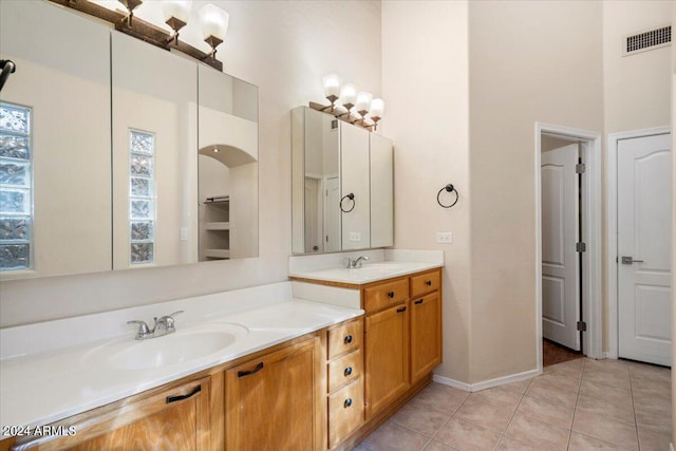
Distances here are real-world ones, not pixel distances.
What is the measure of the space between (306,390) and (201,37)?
73.9 inches

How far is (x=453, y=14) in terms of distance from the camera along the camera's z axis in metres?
2.66

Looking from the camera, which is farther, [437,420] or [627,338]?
[627,338]

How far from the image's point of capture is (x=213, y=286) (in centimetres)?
180

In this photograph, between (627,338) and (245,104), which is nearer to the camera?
(245,104)

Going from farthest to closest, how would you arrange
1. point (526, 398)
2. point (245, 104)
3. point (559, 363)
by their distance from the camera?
point (559, 363) > point (526, 398) > point (245, 104)

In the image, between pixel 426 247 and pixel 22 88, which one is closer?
pixel 22 88

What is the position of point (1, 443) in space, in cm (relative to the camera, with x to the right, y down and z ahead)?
(-79, 51, 78)

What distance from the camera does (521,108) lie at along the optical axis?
2773 millimetres

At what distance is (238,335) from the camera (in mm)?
1465

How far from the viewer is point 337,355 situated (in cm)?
172

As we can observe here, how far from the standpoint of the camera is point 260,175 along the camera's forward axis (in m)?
2.05

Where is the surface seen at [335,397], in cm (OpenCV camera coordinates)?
(-1, 88, 169)

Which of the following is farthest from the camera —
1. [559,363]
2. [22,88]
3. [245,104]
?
[559,363]

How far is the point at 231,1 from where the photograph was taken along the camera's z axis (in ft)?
6.28

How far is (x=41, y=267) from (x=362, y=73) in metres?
2.63

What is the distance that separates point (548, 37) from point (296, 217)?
2736 mm

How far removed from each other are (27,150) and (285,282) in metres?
1.41

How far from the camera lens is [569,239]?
3.30m

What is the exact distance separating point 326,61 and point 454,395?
2.74 metres

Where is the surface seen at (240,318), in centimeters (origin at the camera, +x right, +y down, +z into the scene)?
(-51, 48, 172)

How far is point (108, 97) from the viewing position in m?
1.36

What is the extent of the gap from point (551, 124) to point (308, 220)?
2327mm
